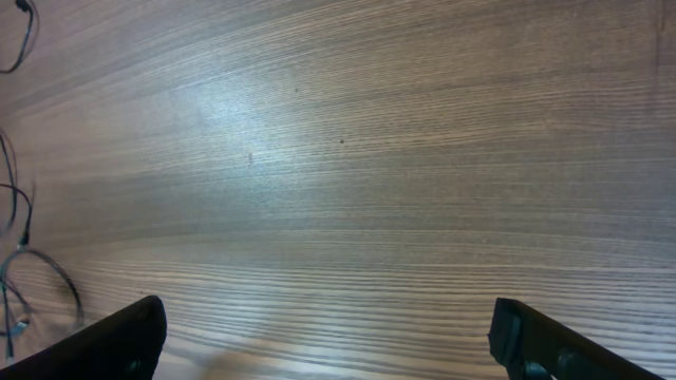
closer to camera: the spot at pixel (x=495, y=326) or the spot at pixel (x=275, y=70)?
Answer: the spot at pixel (x=495, y=326)
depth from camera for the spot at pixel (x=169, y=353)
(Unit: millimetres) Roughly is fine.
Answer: 481 mm
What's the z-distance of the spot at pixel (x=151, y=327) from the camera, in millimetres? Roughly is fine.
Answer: 87 mm
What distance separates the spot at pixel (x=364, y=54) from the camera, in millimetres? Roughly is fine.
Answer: 341 mm
